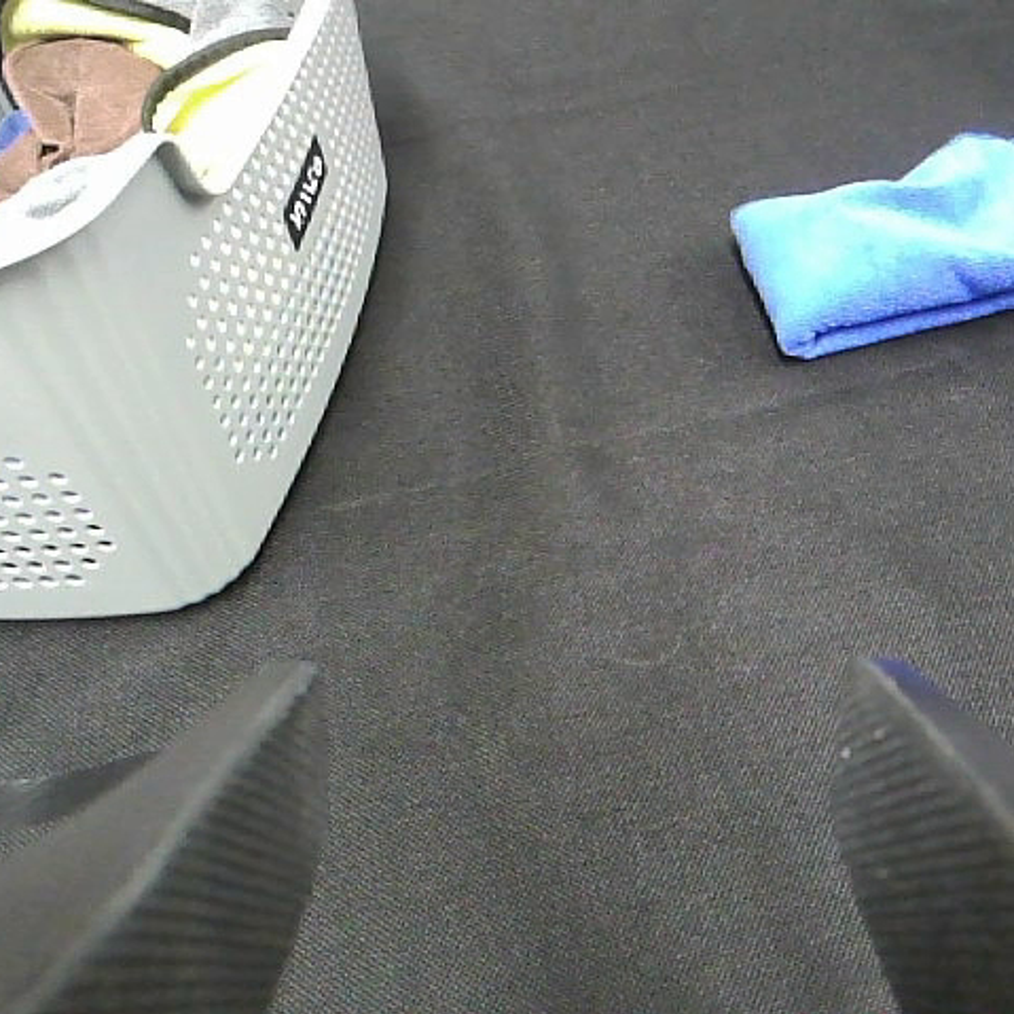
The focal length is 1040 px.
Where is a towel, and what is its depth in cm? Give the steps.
Position in the image: (989, 227)
Opposite edges: (913, 169), (951, 321)
Apparent size = sqrt((951 - 913)^2 + (321 - 169)^2) = 157 px
True size: about 8.0 cm
Distance = focal length * true size / apparent size = 1040 * 8.0 / 157 = 53.0 cm
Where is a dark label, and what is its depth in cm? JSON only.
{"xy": [301, 206], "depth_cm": 45.6}
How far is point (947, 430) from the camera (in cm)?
48.2
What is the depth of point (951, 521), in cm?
44.9
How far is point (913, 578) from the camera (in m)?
0.430
